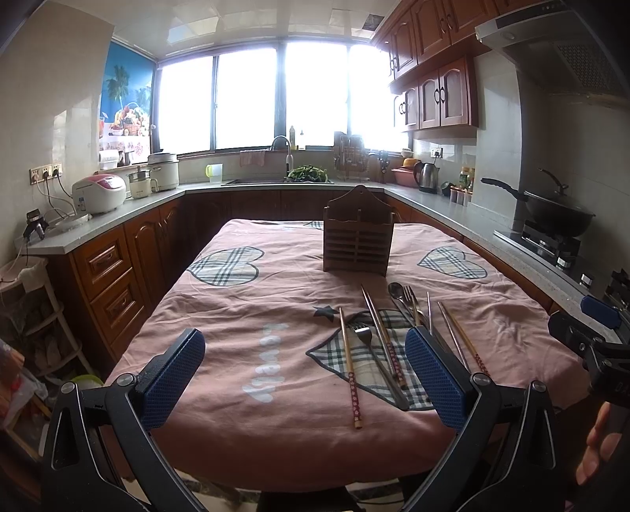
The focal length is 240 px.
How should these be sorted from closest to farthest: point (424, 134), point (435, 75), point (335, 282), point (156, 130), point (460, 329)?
point (460, 329) → point (335, 282) → point (435, 75) → point (424, 134) → point (156, 130)

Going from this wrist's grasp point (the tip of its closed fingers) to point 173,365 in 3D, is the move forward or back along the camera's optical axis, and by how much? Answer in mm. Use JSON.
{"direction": "back", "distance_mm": 53}

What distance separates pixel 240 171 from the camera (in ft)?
6.670

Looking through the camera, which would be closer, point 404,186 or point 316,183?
point 316,183

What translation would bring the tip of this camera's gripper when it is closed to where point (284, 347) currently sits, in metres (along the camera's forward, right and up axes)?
(0.186, -0.025, -0.087)

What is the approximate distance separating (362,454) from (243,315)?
0.273 metres

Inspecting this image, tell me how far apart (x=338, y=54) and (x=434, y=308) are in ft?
8.344

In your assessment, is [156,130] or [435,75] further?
[156,130]

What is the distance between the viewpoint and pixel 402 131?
1.726 m

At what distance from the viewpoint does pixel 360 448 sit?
0.177 meters

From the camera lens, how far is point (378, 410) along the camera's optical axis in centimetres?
21.3

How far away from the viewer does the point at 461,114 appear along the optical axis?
3.086 ft

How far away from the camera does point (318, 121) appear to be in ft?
6.805

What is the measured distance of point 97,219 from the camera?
2.836ft

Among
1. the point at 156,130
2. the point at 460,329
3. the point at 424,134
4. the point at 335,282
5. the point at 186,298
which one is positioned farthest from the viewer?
the point at 156,130

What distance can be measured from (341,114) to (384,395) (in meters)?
2.401

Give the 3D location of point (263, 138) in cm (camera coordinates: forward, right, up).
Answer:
(213.3, -38.7, 116.5)

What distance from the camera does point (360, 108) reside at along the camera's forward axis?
2.020 m

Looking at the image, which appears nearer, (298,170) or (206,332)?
(206,332)

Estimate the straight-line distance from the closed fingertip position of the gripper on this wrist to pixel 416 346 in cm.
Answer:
6.2

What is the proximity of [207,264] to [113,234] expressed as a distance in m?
0.722

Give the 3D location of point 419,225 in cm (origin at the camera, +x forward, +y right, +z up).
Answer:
(88.4, 46.1, 13.2)

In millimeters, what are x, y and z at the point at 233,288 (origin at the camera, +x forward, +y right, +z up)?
(445, -131, -57)

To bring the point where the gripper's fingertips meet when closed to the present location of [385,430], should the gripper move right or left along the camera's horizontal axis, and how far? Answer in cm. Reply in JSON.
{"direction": "right", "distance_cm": 8.3}

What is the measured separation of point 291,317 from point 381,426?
21.9 centimetres

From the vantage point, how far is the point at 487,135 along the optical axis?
2.715 ft

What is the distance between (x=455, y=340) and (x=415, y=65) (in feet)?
5.475
